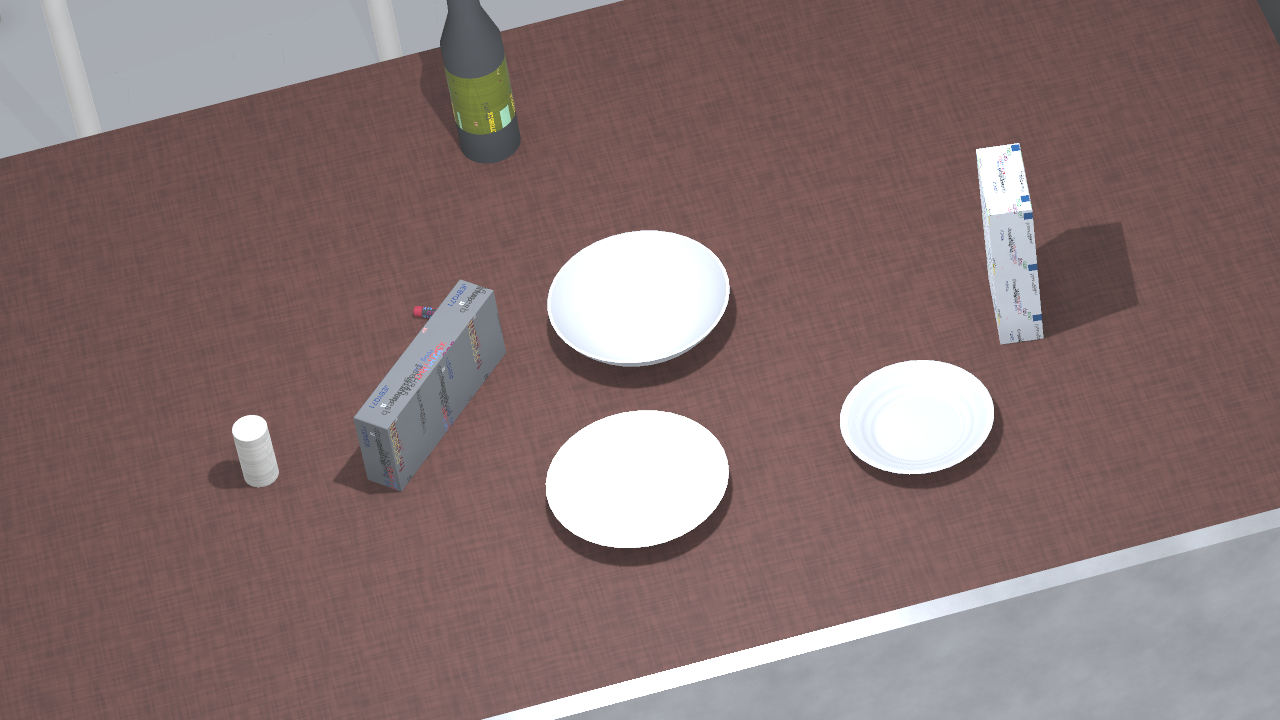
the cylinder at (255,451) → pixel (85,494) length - 0.18m
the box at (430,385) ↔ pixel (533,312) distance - 0.19m
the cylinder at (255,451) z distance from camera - 4.59m
